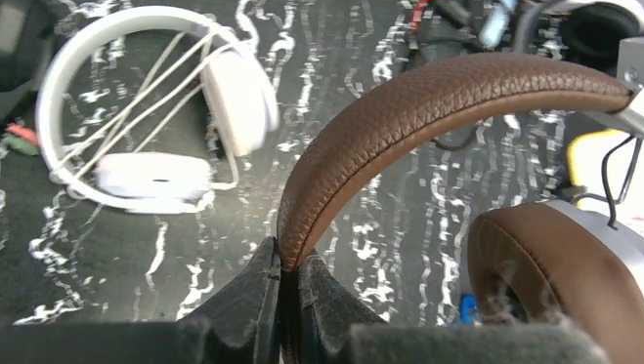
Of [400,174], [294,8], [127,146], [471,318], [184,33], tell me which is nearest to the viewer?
[127,146]

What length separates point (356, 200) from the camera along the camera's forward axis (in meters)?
0.486

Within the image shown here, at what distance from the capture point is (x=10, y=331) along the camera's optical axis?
0.103 feet

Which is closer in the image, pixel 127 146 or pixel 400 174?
pixel 127 146

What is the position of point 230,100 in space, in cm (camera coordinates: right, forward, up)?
(-7.6, 34.7, 6.7)

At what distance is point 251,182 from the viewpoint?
0.429 m

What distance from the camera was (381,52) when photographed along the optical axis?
51.2cm

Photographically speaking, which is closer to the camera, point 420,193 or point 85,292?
point 85,292

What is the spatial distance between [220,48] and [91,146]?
0.144m

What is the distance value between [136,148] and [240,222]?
121 mm

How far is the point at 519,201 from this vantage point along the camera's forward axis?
1.995 feet

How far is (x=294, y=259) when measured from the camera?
0.113 m

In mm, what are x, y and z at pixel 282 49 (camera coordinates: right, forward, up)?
(-42, 453, 141)

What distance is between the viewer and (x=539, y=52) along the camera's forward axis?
63.9cm

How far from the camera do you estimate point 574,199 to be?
2.064ft

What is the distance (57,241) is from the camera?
1.137ft

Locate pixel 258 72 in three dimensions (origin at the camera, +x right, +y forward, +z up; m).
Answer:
(-0.055, 0.364, 0.094)

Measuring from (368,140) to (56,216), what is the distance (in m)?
0.342

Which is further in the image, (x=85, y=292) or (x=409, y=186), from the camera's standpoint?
(x=409, y=186)

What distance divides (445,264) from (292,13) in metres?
0.352

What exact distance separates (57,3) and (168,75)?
10.8 cm

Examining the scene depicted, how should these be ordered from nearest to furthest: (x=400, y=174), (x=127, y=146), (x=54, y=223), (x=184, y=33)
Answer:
(x=54, y=223) < (x=127, y=146) < (x=184, y=33) < (x=400, y=174)

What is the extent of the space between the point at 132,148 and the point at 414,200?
326 millimetres
